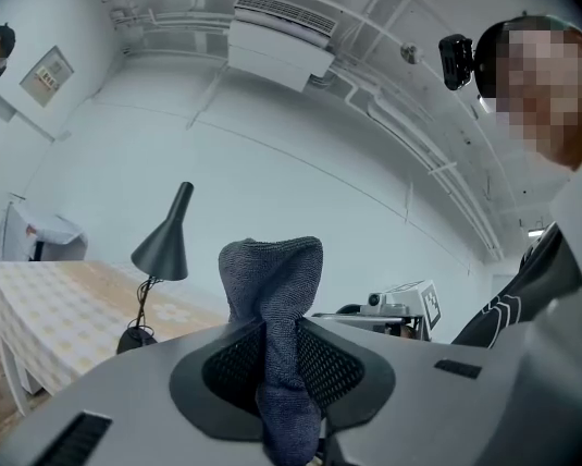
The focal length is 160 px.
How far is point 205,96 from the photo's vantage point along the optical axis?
1.259 meters

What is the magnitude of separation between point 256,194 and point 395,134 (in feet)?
5.206

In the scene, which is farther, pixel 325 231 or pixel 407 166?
pixel 407 166

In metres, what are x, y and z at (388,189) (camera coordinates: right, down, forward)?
(1.196, -0.523, 1.839)

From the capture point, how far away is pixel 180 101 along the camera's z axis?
1.223 metres

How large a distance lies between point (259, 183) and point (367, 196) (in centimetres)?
115.6

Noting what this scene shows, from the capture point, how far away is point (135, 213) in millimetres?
1026

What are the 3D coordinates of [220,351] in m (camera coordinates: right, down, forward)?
(-0.033, 0.057, 0.064)

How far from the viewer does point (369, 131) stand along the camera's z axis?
1.899m

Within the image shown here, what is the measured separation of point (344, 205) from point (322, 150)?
2.013ft

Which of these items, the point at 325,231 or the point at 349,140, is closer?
the point at 325,231

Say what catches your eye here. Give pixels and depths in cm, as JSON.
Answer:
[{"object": "cloth", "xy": [274, 320], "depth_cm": 9.5}]

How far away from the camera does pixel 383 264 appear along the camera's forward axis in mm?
1678

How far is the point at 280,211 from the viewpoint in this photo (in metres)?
1.398

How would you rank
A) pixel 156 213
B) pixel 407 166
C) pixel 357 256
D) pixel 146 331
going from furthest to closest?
pixel 407 166 → pixel 357 256 → pixel 156 213 → pixel 146 331

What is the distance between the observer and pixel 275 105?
1.536 m

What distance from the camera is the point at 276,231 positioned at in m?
1.368

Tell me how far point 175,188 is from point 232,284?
4.763 ft
